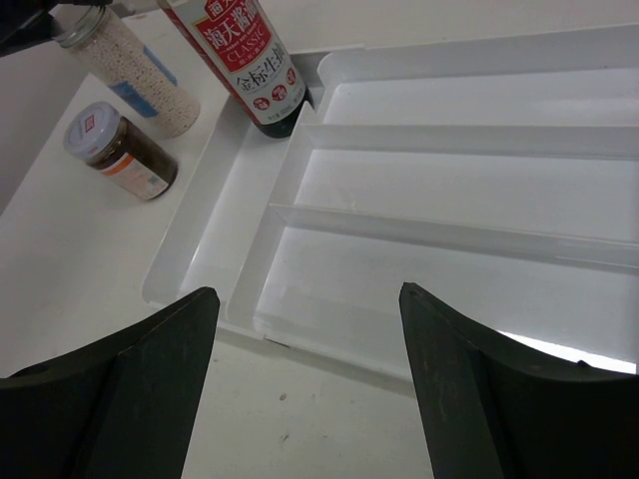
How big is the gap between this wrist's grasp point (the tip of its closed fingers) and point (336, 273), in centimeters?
15.8

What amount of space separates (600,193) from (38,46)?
0.809 m

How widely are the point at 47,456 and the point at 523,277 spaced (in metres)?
0.260

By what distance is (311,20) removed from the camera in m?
0.460

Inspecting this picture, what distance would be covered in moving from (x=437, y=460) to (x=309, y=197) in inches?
10.52

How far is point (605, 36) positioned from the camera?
0.271 m

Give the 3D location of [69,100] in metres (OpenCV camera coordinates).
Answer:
(-0.449, -0.255, 0.692)

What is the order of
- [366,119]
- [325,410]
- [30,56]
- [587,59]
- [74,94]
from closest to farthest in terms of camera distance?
[325,410]
[587,59]
[366,119]
[30,56]
[74,94]

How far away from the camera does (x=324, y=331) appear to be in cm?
29.0

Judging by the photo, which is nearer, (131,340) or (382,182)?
(131,340)

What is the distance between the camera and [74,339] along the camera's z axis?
397mm

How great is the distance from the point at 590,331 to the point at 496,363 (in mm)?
201

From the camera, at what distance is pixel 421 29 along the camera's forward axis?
383 mm

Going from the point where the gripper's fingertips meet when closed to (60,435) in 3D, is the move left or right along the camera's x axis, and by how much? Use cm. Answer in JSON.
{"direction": "left", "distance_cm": 3.6}

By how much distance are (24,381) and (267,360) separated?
0.818 ft

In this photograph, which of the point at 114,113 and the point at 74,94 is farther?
the point at 74,94

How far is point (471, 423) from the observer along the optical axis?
79 millimetres

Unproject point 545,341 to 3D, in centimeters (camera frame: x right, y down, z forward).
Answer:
(13.5, 5.9, 23.4)

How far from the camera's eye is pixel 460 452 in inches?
3.37

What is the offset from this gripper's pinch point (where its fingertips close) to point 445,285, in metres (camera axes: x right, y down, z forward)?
(0.091, 0.010, 0.121)

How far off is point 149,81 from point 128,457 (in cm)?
41.8

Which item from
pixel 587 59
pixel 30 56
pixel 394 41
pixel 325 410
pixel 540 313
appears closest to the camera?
pixel 540 313

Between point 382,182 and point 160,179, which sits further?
point 160,179

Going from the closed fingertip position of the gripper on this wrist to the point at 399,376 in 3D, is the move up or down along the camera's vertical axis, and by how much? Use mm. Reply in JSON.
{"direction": "down", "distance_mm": 67}

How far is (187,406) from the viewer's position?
0.374ft

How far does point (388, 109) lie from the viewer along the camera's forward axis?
0.354m

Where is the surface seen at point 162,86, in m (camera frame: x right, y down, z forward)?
(-0.172, -0.170, 0.422)
